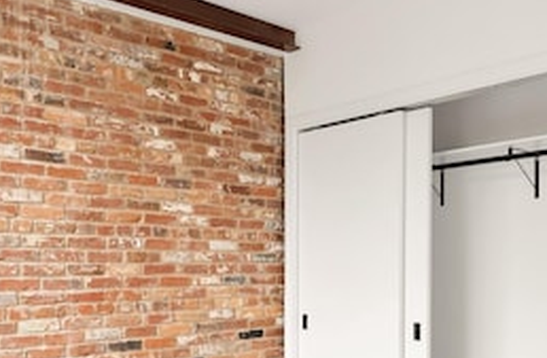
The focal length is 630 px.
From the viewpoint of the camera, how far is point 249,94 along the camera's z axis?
4.31 meters

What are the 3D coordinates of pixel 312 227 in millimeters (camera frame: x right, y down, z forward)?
(253, 343, 4246)

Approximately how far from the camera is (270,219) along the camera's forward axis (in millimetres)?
4319

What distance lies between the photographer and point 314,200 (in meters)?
4.25

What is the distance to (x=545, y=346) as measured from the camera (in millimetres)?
3809

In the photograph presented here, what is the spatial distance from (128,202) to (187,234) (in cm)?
45

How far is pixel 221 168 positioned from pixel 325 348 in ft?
4.48

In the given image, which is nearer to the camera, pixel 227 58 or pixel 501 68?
pixel 501 68

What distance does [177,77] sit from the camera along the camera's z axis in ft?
12.8

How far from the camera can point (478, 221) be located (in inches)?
166

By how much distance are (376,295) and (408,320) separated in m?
0.25

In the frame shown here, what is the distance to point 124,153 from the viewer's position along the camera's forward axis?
11.7 ft

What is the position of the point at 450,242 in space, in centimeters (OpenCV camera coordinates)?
(120, 45, 435)

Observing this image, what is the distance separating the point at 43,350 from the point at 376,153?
88.1 inches

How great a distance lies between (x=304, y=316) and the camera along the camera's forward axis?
4.23 m

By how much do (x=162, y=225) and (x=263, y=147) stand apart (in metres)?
1.00

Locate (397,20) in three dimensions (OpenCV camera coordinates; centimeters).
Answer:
(70, -89, 382)

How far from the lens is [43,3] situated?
3340 mm

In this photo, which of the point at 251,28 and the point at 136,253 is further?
the point at 251,28

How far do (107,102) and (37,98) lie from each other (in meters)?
0.40

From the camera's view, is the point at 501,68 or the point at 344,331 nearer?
the point at 501,68
